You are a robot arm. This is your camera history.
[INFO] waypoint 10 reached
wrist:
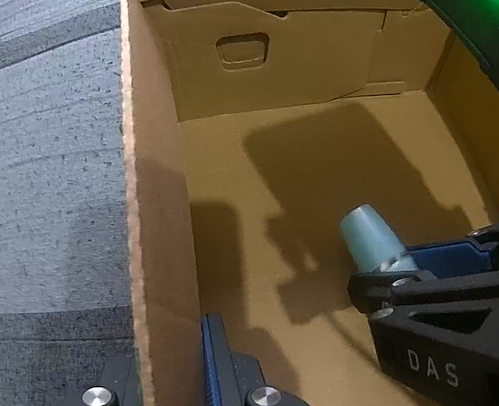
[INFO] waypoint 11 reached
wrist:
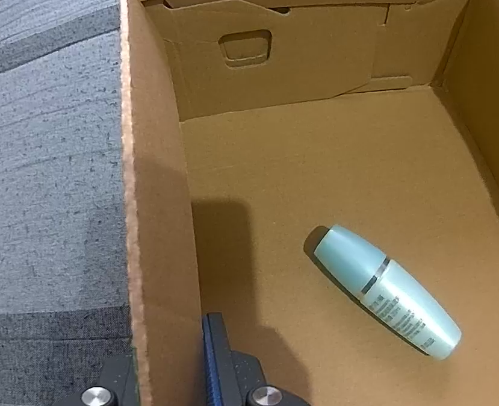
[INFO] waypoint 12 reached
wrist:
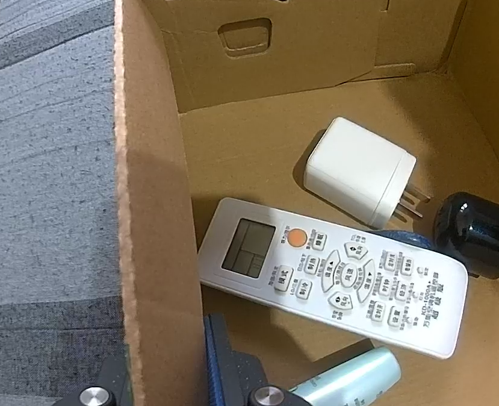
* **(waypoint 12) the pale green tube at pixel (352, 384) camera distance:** 14 cm
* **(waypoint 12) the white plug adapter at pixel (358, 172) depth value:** 18 cm
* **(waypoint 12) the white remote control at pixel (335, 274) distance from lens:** 16 cm
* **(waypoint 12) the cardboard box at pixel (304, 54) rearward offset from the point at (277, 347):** 5 cm
